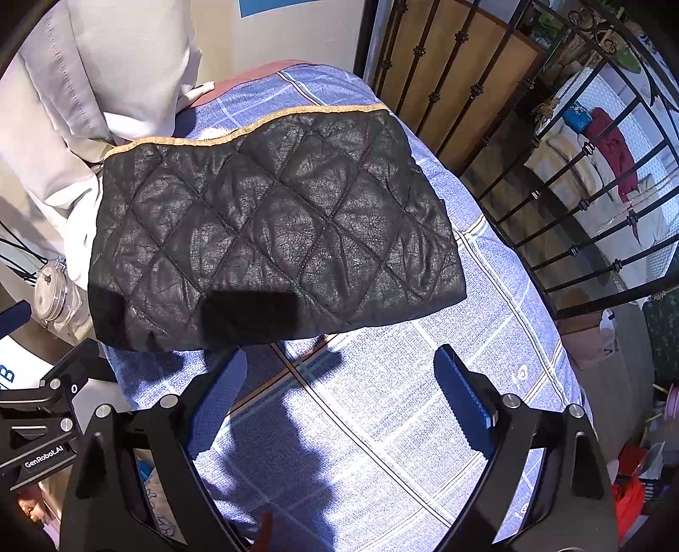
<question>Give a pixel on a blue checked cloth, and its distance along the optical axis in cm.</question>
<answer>(403,425), 30.1 cm</answer>
